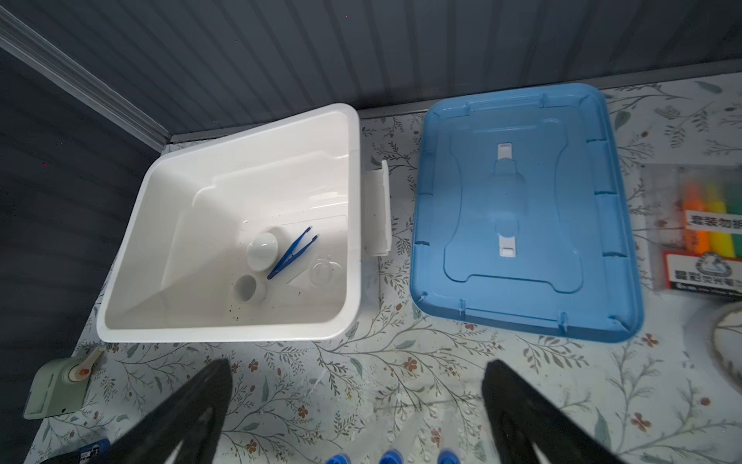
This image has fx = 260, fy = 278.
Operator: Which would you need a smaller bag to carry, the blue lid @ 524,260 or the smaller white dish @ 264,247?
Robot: The smaller white dish
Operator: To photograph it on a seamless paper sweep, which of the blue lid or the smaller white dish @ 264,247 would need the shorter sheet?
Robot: The smaller white dish
